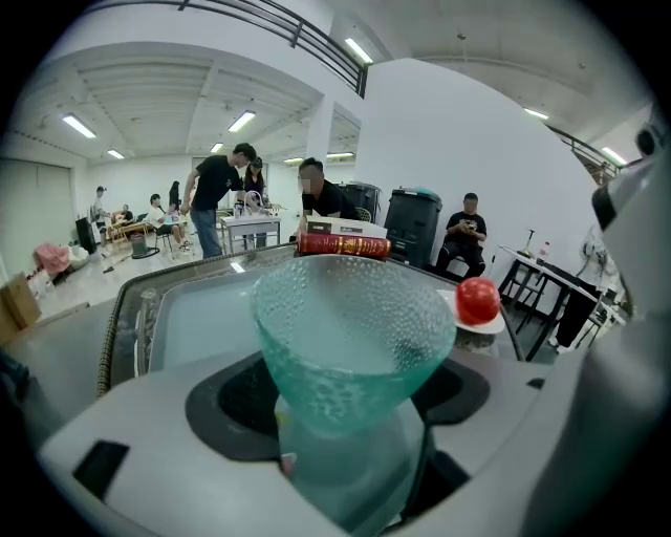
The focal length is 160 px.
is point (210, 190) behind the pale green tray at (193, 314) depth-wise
Yes.
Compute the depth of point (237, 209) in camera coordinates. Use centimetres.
160.4cm.
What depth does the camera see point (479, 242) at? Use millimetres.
1721mm.
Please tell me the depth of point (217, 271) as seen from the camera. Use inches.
11.7in.
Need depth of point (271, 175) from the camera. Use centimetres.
497.6cm.
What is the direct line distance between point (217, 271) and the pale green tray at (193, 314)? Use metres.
0.153m.
